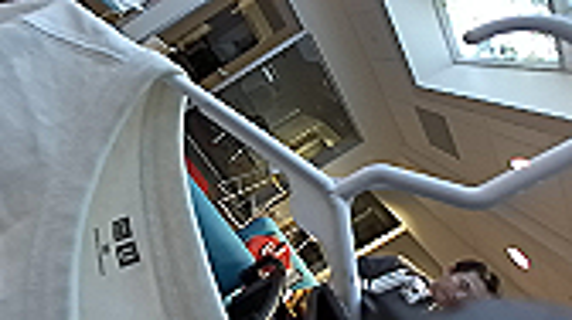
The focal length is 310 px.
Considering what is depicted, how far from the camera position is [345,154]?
14.462 feet

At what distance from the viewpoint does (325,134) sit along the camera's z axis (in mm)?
4325

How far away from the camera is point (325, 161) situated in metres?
4.41
